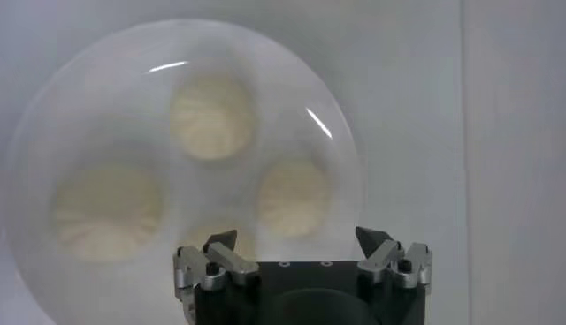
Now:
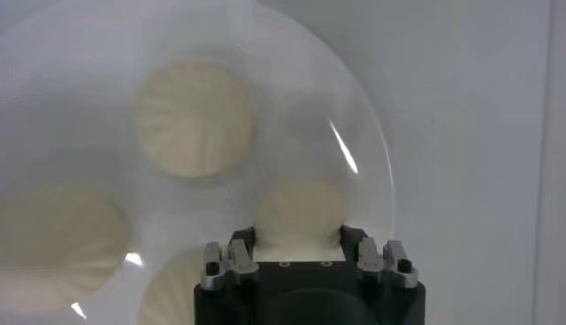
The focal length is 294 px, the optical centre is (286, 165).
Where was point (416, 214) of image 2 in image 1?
[380, 193]
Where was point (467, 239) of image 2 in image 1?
[421, 214]
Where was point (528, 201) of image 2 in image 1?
[464, 183]
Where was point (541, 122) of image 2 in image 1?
[469, 122]
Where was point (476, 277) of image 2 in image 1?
[429, 244]
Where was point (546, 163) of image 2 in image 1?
[475, 153]
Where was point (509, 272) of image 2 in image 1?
[455, 240]
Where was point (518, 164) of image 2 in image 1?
[455, 154]
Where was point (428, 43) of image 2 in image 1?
[382, 61]
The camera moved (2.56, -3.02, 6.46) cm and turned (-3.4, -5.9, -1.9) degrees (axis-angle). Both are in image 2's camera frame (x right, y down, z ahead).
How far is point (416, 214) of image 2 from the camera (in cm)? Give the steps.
In image 1: (380, 193)
Lens distortion: small
With the camera's turn undone = (380, 193) rotated by (3.4, 5.9, 1.9) degrees = (413, 180)
Parallax in y = 180 - 214 = -34 px
Pixels from centre = 180 - 165 = 15 px
Depth = (focal length * move down - pixels from centre * move ahead) / parallax = (294 * (-3.02) - 15 * 6.46) / (-34) = (-887.88 - 96.9) / (-34) = -984.78 / (-34) = 29.0 cm
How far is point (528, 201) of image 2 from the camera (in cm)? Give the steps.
In image 1: (464, 183)
Lens distortion: small
With the camera's turn undone = (464, 183) rotated by (3.4, 5.9, 1.9) degrees = (507, 173)
Parallax in y = 173 - 201 = -28 px
Pixels from centre = 173 - 165 = 8 px
Depth = (focal length * move down - pixels from centre * move ahead) / parallax = (294 * (-3.02) - 8 * 6.46) / (-28) = (-887.88 - 51.68) / (-28) = -939.56 / (-28) = 33.6 cm
